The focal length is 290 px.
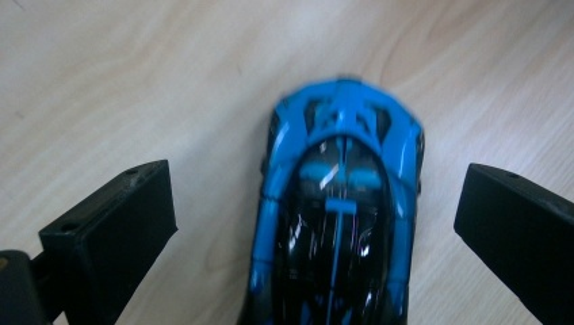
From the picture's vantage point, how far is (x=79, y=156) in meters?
0.16

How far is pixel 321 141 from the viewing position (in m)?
0.13

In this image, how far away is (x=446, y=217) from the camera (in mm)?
142

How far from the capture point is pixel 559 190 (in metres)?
0.14

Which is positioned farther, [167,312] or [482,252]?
[167,312]

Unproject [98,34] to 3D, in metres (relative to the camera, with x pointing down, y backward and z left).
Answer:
(-0.075, -0.171, 0.111)

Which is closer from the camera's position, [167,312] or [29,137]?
[167,312]

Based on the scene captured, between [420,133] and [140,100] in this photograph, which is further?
[140,100]

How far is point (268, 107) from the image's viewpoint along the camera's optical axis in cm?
15.8

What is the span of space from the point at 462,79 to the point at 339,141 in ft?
0.28

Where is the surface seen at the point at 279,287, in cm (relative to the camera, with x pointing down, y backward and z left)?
(4.9, -11.4, 0.3)

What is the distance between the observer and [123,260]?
70mm

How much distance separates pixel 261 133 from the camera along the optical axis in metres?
0.15

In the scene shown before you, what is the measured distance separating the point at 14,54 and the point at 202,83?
11.5 centimetres

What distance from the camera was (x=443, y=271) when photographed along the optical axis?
0.450ft

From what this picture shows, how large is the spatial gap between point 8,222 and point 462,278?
227 mm

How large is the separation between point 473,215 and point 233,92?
0.12m

